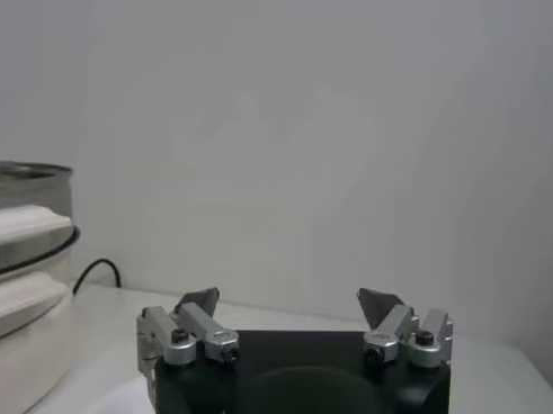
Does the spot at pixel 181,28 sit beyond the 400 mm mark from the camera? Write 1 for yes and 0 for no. 1
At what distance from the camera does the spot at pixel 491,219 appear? 480 mm
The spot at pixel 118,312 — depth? 541 mm
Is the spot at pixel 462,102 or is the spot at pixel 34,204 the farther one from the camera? the spot at pixel 462,102
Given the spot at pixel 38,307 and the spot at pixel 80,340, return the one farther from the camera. the spot at pixel 80,340
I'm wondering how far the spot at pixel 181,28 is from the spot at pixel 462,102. 401 mm
